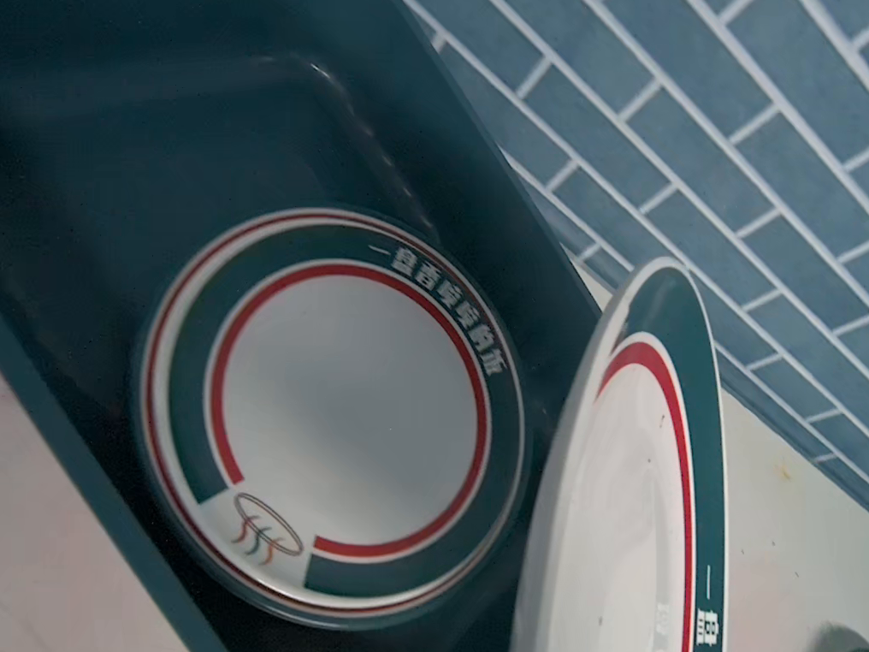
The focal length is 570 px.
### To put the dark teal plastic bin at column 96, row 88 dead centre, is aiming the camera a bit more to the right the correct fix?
no

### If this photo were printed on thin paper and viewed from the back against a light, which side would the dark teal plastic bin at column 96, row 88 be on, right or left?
right

